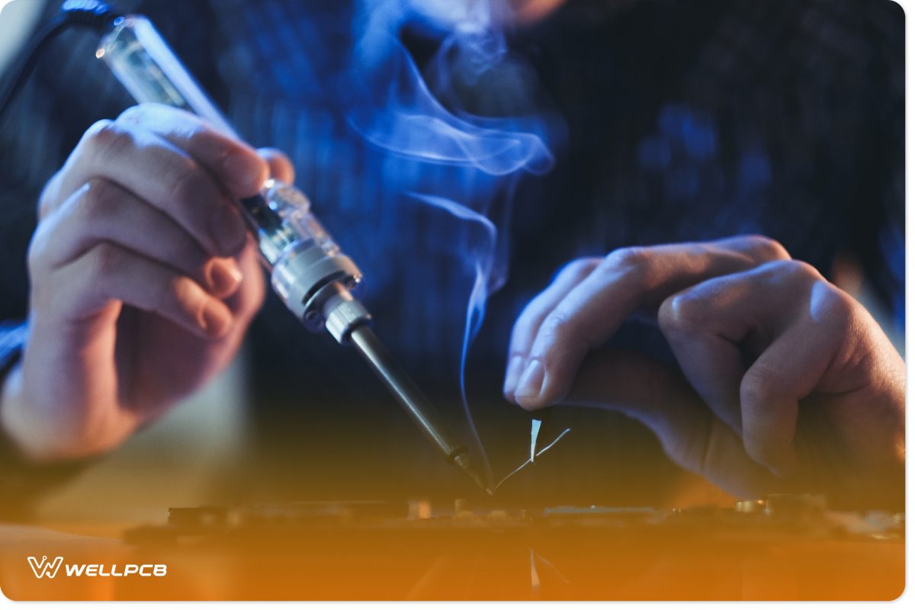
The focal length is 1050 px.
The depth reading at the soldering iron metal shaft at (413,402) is 33.6 centimeters.
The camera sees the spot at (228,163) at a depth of 34.4 centimeters.
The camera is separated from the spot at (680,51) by 36.2 centimeters.
